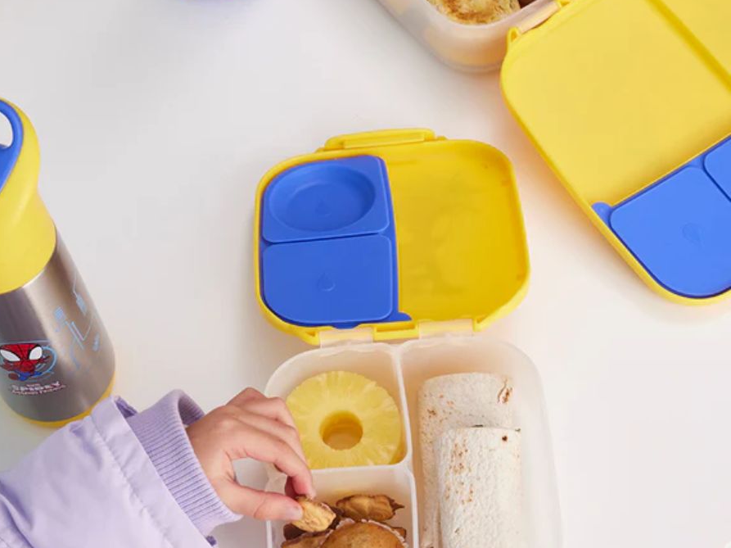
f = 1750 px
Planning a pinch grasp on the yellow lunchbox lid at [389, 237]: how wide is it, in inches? 7.0
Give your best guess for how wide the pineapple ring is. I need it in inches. 3.1
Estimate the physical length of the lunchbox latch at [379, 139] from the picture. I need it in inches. 3.1
